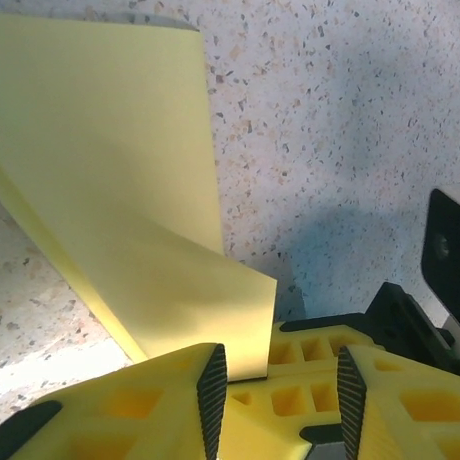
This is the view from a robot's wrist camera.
the yellow paper located at (x=84, y=124) left-right offset from the jaws (inches) ... left 2.1
Hand cam up/down from the gripper's centerline for the yellow paper located at (x=84, y=124) ... up
the yellow paper located at (x=84, y=124) forward separation from the fingertips along the tool axis (inches) ... 1.3
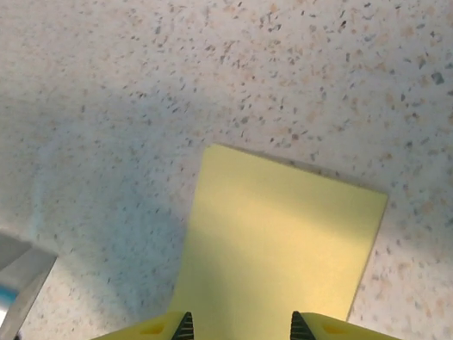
the yellow paper located at (x=281, y=236) left-right offset from the jaws (inches) ... right 0.8
the yellow paper located at (x=281, y=236) forward separation from the fingertips along the tool axis (inches) ... 2.7
